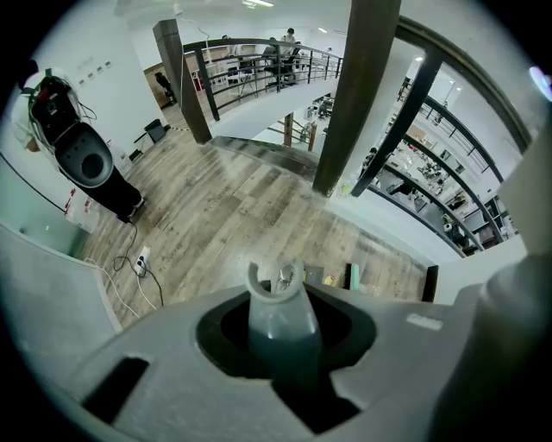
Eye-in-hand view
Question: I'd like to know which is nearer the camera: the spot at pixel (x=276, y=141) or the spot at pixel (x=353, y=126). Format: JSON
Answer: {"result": "spot at pixel (x=353, y=126)"}

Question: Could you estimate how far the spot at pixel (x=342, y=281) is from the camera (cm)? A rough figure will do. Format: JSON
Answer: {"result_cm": 68}

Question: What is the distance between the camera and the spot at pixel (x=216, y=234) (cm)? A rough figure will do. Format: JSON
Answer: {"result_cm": 81}

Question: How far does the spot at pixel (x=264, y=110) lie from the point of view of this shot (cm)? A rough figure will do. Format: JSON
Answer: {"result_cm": 180}

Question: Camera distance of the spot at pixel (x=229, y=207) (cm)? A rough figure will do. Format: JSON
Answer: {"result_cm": 90}

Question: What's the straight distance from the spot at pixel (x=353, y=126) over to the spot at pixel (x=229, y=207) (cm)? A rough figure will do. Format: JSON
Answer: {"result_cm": 87}

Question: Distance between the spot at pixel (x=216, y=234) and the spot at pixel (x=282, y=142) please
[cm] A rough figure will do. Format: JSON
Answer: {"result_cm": 330}

